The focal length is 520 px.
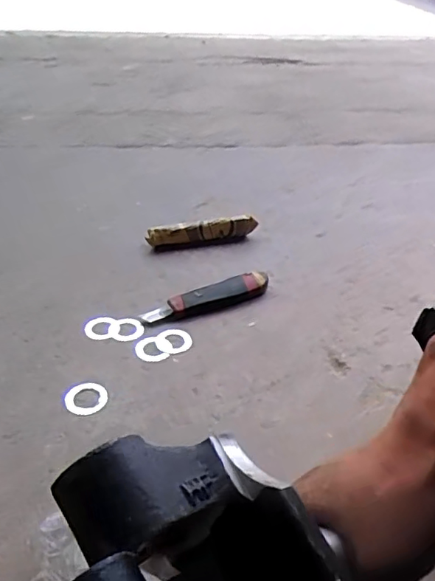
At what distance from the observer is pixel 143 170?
3.121ft

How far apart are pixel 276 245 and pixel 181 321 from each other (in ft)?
0.784

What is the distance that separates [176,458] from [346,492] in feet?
0.320

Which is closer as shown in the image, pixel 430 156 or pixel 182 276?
pixel 182 276

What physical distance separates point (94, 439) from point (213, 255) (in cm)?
34.3

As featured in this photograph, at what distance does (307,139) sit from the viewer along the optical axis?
112.3 centimetres

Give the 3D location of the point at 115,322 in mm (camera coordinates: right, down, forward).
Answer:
(-119, 37, 599)

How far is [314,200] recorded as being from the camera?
0.892 metres

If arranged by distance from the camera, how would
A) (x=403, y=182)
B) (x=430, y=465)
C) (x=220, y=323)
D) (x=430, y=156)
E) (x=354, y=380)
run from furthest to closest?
(x=430, y=156) → (x=403, y=182) → (x=220, y=323) → (x=354, y=380) → (x=430, y=465)

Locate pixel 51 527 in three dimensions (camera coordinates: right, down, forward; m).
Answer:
(-0.125, 0.178, 0.385)

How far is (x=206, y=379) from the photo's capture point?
53.8cm

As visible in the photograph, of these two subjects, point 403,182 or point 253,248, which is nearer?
point 253,248

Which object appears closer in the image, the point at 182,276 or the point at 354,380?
the point at 354,380

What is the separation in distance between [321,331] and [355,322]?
47 mm

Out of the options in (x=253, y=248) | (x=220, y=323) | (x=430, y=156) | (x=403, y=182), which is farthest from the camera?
(x=430, y=156)

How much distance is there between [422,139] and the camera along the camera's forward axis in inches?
46.14

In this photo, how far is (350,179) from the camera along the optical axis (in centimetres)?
96.3

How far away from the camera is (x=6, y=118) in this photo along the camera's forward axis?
1.161m

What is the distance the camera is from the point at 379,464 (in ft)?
0.900

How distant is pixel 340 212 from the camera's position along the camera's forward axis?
34.13 inches

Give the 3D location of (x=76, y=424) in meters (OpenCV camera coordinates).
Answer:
(-0.132, 0.125, 0.480)

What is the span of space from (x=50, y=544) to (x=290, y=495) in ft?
0.807

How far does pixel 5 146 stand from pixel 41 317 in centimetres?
56.2
